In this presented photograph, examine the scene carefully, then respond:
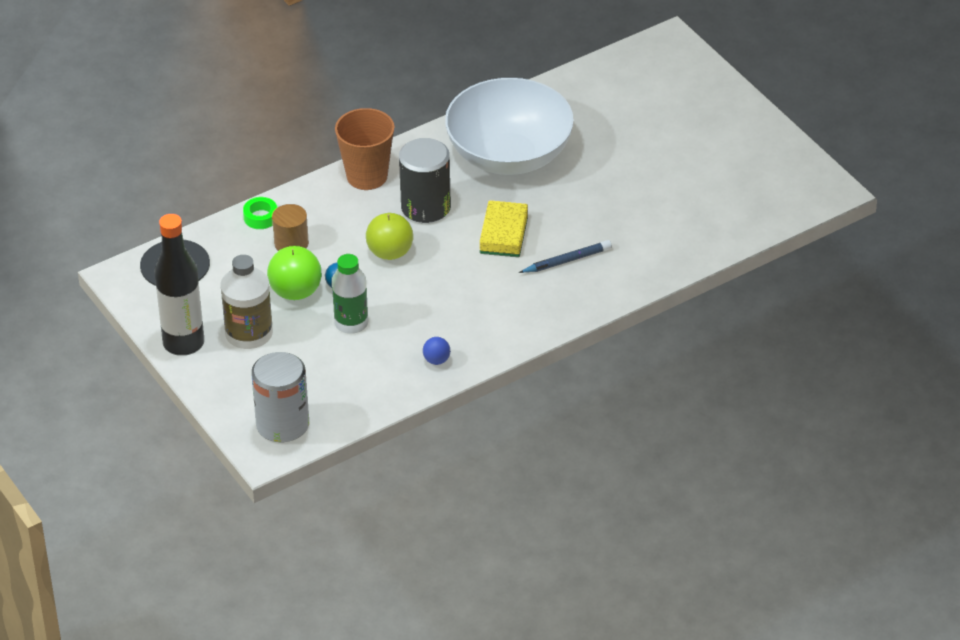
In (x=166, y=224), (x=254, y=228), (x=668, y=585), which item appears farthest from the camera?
(x=668, y=585)

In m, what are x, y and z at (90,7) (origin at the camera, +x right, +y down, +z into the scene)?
(-0.753, -0.605, 6.201)

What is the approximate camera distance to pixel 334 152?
5.89 m

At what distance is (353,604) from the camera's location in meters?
5.11

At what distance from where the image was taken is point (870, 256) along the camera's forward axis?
567.2cm

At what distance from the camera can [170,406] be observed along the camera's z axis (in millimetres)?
5432

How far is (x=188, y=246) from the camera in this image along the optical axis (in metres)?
4.69

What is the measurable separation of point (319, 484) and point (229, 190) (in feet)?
2.46

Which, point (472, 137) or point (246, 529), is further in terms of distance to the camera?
point (246, 529)

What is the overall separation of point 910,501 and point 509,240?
3.230 feet

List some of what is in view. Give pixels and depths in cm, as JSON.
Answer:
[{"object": "cylinder", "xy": [290, 226], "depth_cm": 463.9}, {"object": "can", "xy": [425, 180], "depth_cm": 465.6}]

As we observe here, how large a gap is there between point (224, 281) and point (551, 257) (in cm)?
49.0

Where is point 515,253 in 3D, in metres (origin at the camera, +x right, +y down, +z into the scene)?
(0.052, -0.097, 4.660)

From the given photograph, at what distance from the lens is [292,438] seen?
440.3 cm

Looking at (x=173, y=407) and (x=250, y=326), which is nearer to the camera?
(x=250, y=326)

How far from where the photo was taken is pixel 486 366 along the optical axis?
4.51 m

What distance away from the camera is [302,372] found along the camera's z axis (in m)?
4.35

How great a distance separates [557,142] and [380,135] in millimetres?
267
